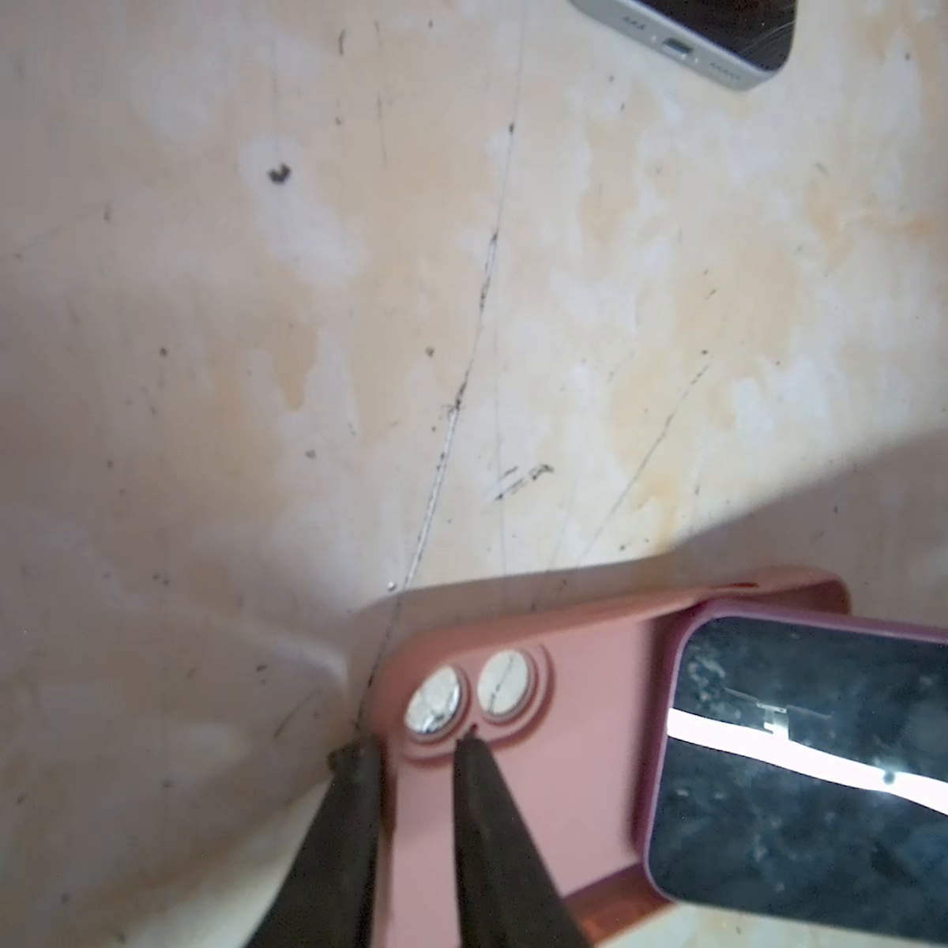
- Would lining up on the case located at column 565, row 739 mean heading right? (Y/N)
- Y
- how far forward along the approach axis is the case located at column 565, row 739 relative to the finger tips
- 2.2 centimeters
